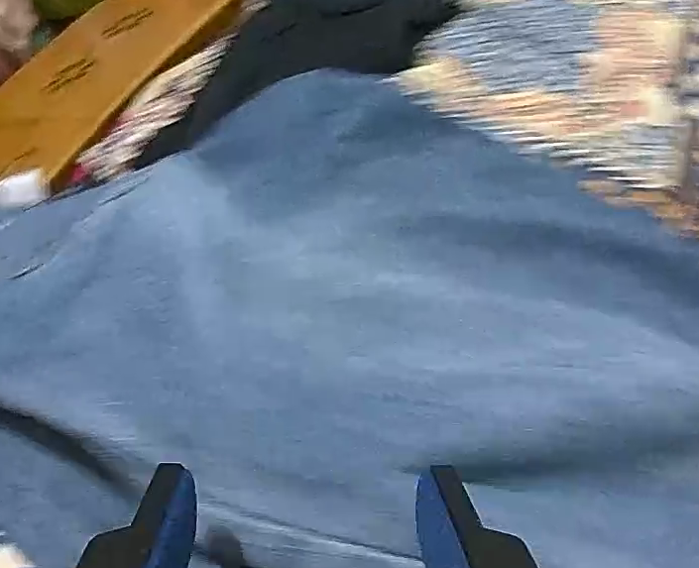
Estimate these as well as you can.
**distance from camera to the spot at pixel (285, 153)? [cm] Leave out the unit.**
25.4

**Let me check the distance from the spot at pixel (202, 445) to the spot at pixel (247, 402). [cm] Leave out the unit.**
1.7

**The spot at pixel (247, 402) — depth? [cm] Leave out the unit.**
16.5

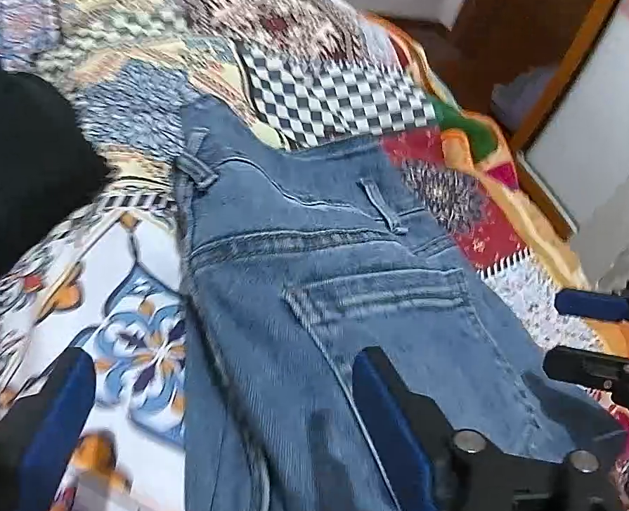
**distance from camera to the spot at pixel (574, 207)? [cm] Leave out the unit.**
130.5

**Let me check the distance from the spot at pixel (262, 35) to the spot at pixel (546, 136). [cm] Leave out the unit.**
124.6

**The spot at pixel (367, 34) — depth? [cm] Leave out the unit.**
53.4

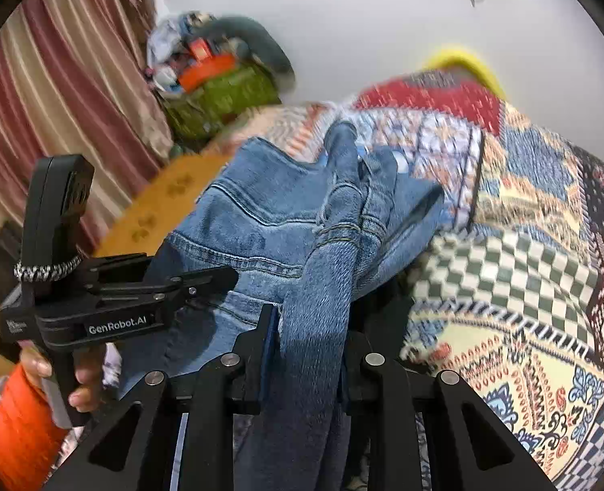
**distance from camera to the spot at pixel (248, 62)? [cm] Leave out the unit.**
102.1

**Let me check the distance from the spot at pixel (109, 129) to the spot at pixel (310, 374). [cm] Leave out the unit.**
157.3

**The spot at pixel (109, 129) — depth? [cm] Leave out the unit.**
97.0

